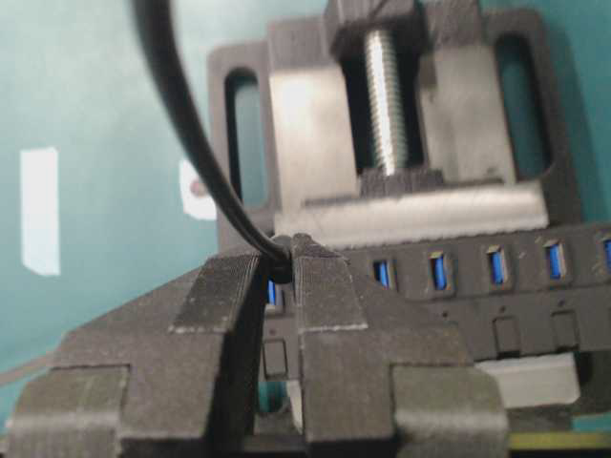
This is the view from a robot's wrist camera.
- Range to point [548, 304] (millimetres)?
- about 219 millimetres
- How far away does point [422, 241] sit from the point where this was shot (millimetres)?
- about 229 millimetres
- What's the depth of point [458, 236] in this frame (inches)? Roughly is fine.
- about 9 inches
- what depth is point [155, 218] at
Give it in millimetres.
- about 293 millimetres
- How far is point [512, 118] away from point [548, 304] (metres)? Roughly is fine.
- about 0.11 metres
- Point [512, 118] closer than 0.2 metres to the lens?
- no
